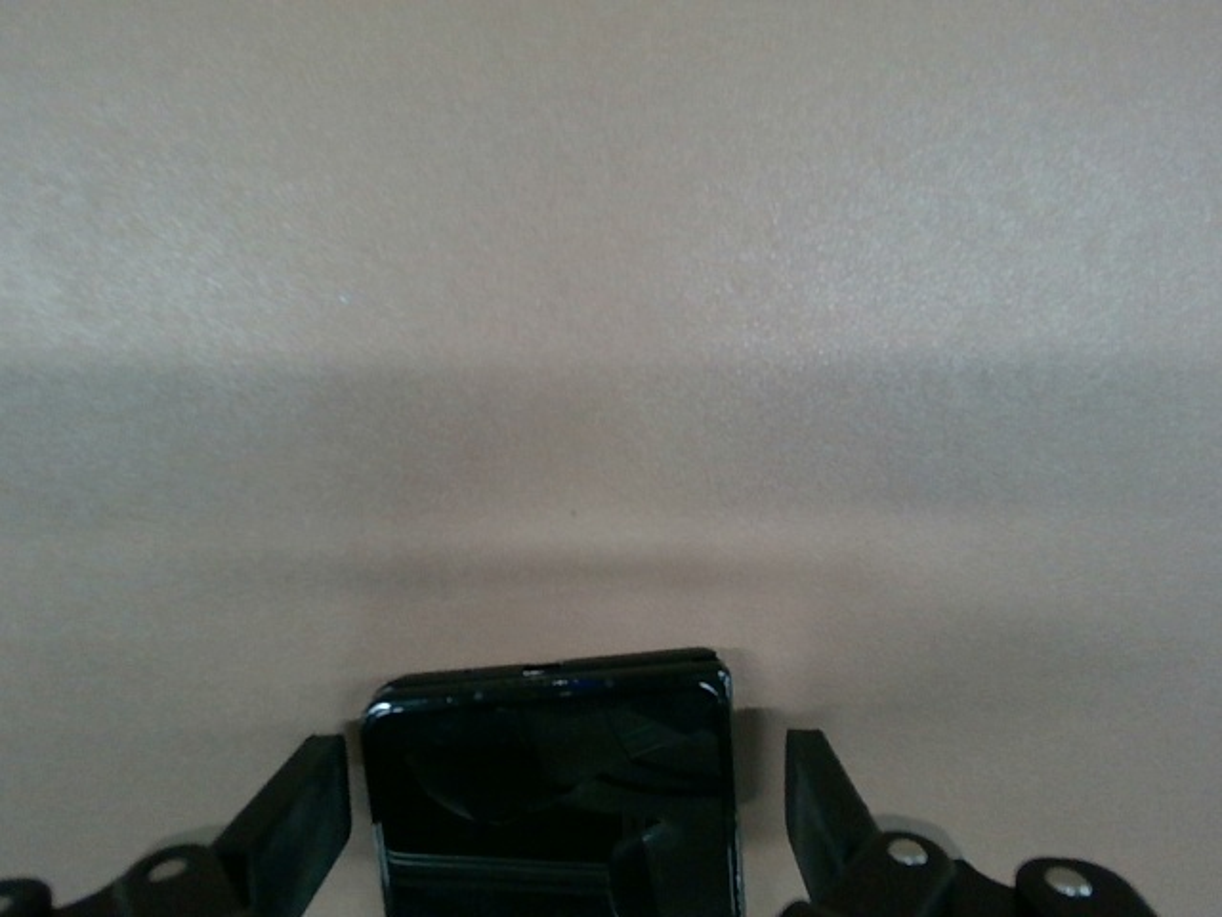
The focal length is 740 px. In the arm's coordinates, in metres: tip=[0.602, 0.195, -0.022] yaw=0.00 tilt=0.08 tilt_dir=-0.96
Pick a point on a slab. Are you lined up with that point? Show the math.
Slab: pixel (554, 803)
Spot straight below the gripper: (570, 746)
Offset right in the image ≈ -0.003 m
Offset up in the image ≈ 0.000 m
Image right, in the arm's axes = (cos(yaw), sin(yaw)) = (cos(0.00), sin(0.00)) = (1.000, 0.000)
Image up, in the arm's axes = (-sin(yaw), cos(yaw)) = (0.000, 1.000)
Move = offset right · image right + offset up · image up = -0.003 · (1.000, 0.000) + 0.000 · (0.000, 1.000) = (-0.003, 0.000) m
Goal = tip + move = (0.602, 0.195) + (-0.003, 0.000) = (0.599, 0.195) m
Length of the move = √((-0.003)² + 0.000²) = 0.003 m
Lined up (within 0.02 m)? 0.003 < 0.02, so yes
